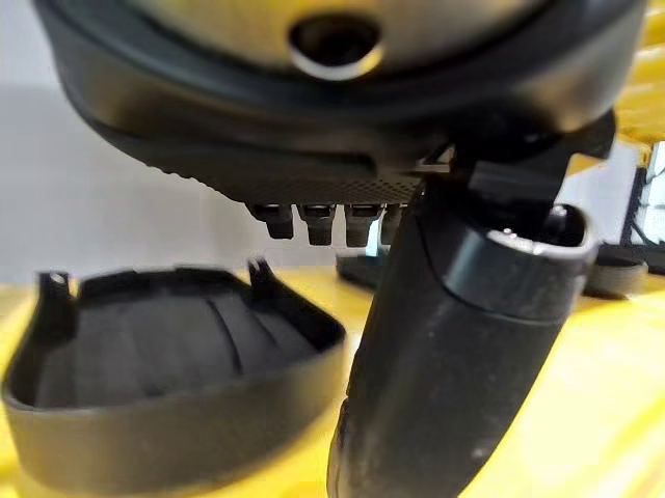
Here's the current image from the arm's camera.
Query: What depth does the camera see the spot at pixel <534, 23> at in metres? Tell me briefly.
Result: Its depth is about 0.040 meters.
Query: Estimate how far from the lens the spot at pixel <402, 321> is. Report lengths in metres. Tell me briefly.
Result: 0.064 meters, roughly.
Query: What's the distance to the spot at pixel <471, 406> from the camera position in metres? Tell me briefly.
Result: Somewhere near 0.063 meters.
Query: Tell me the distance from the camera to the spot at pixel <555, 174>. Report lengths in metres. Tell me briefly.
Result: That's 0.053 meters.
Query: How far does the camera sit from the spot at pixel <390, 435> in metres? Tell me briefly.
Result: I'd estimate 0.070 meters.
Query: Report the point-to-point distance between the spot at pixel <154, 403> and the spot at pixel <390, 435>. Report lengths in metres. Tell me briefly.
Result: About 0.102 meters.
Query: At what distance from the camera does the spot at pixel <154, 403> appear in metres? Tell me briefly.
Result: Depth: 0.123 meters.
